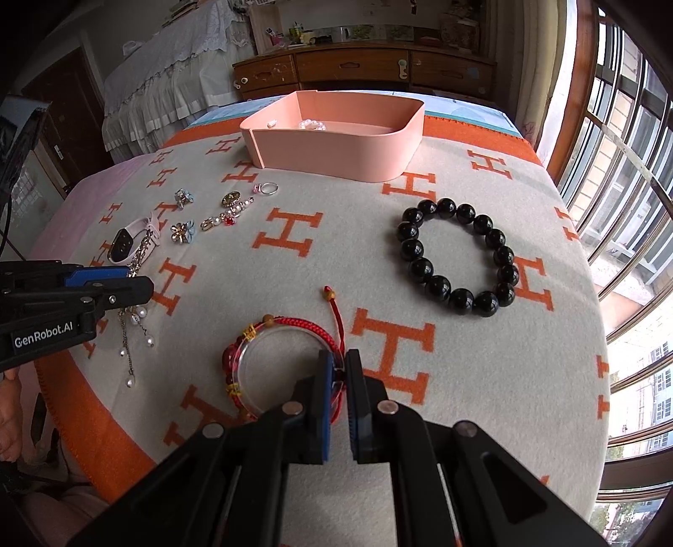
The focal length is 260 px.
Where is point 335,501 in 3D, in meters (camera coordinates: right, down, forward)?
(-0.001, 0.101, 0.092)

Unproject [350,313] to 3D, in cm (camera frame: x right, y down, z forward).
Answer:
(0.7, 1.3, 14.5)

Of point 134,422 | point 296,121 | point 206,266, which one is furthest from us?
point 296,121

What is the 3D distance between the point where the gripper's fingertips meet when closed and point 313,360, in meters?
0.014

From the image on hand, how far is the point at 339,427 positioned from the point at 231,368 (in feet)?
0.209

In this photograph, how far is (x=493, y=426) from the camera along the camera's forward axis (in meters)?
0.100

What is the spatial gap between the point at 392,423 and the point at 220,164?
0.322 metres

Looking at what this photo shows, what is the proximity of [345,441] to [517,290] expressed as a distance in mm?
138

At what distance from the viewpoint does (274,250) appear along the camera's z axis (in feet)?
0.579

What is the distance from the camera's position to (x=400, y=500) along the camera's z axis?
45 millimetres

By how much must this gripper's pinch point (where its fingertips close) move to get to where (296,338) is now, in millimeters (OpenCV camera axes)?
(-24, -10, 11)

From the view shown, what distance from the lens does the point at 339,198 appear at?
19.9 centimetres

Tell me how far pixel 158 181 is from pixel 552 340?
46.8cm

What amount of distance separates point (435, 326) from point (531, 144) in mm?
668

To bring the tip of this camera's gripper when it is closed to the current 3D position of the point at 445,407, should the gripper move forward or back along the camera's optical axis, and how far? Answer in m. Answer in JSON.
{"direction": "back", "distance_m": 0.018}

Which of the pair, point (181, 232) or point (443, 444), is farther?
point (181, 232)

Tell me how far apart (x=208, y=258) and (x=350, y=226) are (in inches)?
4.39

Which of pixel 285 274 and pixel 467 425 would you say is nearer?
pixel 467 425

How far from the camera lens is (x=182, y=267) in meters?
0.181

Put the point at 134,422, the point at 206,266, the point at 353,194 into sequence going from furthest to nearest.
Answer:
the point at 353,194 > the point at 206,266 > the point at 134,422

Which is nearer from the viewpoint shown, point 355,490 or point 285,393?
point 355,490

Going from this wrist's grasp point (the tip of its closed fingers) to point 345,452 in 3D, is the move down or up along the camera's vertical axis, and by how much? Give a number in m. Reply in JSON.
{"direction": "down", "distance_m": 0.041}

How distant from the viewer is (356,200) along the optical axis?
0.195 meters

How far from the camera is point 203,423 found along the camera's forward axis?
4.62 inches

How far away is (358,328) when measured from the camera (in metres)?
0.139

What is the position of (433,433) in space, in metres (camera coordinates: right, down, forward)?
(0.031, 0.046, 0.070)

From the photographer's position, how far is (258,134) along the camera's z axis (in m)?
0.206
